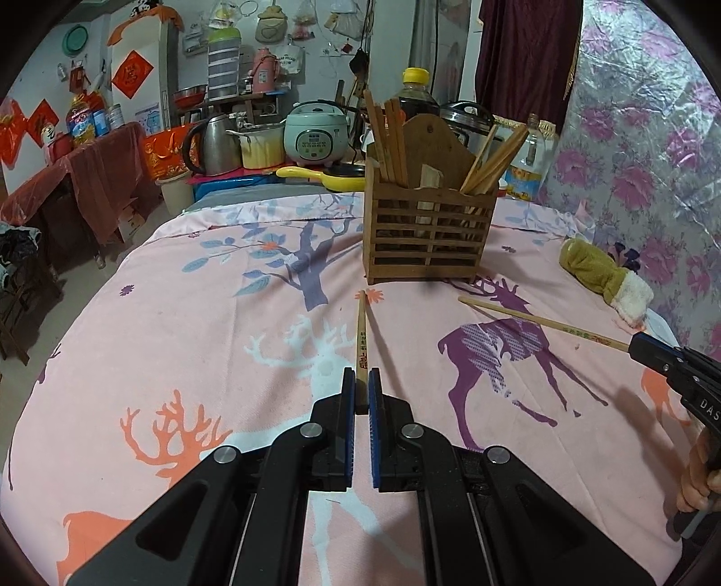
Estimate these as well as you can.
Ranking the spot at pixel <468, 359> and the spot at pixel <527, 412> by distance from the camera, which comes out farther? The spot at pixel <468, 359>.
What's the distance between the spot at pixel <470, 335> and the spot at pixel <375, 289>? 11.7 centimetres.
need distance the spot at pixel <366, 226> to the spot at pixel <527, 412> 26.2 centimetres.
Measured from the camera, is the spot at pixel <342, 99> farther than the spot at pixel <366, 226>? Yes.
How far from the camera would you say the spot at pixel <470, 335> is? 25.9 centimetres.
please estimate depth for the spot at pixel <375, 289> 31.2 centimetres.
